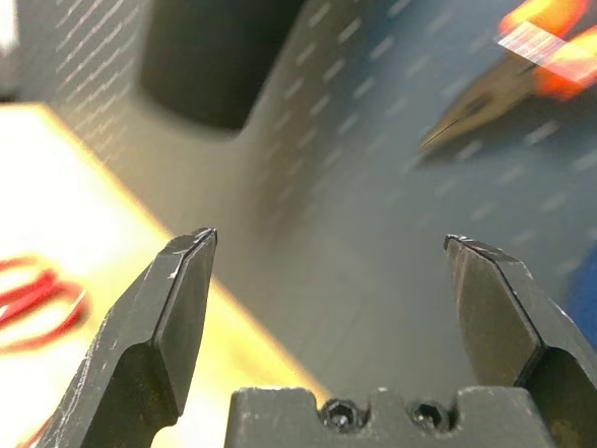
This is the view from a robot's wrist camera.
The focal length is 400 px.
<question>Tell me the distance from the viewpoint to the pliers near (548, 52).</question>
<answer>6.3in.</answer>
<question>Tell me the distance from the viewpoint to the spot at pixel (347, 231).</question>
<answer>11.0in.</answer>
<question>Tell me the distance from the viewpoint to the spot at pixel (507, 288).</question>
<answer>3.6in.</answer>
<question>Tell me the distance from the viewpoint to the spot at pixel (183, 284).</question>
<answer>3.7in.</answer>
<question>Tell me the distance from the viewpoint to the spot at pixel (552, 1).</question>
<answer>6.0in.</answer>
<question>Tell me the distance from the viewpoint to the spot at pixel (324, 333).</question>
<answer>12.5in.</answer>
